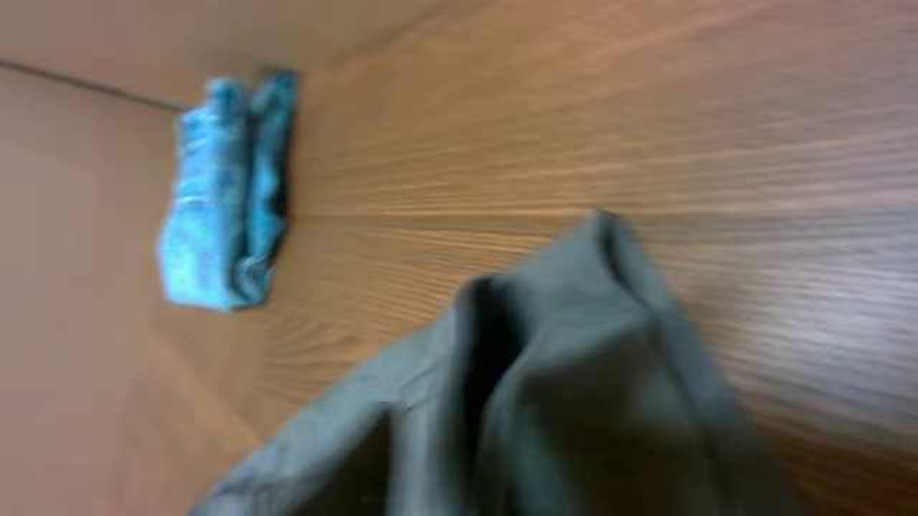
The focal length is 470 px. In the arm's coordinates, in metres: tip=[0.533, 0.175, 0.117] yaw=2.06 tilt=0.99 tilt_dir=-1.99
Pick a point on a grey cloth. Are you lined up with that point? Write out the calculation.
Grey cloth: at (547, 407)
Spot straight below the gripper: (665, 413)
Error right in the image ≈ -0.040 m
Error up in the image ≈ 0.002 m
Image right, in the arm's axes = (cos(yaw), sin(yaw)) = (cos(2.06), sin(2.06)) = (-0.470, 0.883)
Image up, in the arm's axes = (-sin(yaw), cos(yaw)) = (-0.883, -0.470)
Move = error right · image right + error up · image up = -0.040 · (-0.470, 0.883) + 0.002 · (-0.883, -0.470) = (0.017, -0.036) m
Goal = tip + move = (0.533, 0.175) + (0.017, -0.036) = (0.550, 0.139) m
Distance to move = √(0.017² + (-0.036)²) = 0.040 m
Lined up (within 0.02 m)? 0.040 ≥ 0.02, so no
